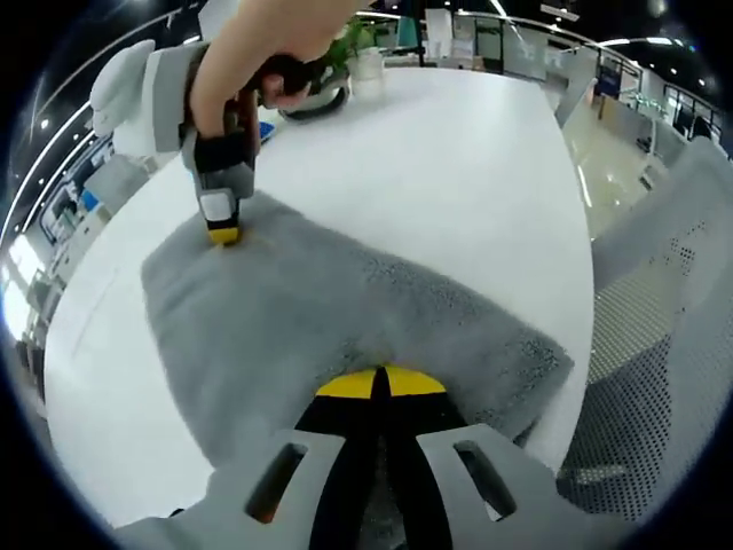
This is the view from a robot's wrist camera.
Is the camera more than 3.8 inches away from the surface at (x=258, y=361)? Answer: Yes
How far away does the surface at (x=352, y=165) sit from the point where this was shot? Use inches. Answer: 10.8
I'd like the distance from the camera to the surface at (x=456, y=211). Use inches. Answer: 7.8
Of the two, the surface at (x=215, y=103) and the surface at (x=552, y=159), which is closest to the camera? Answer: surface at (x=215, y=103)
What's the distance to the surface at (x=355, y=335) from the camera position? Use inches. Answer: 5.2
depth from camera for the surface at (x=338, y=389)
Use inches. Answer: 3.6
